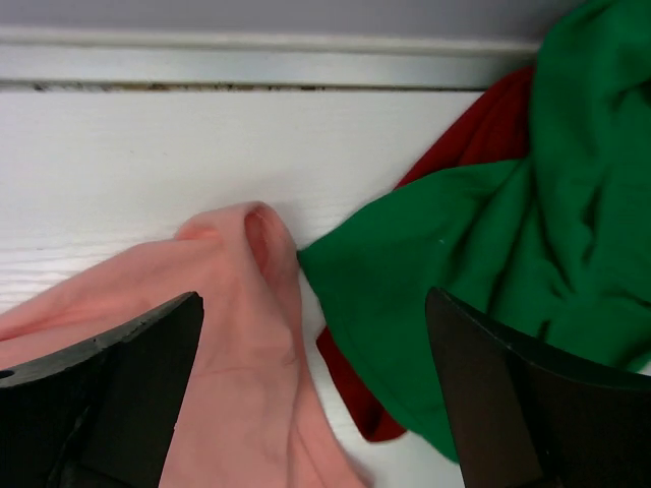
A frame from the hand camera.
What is the separation between the fingertips and the pink cloth at (251, 426)?
A: 34 millimeters
B: 121 millimeters
C: 64 millimeters
D: 230 millimeters
-> B
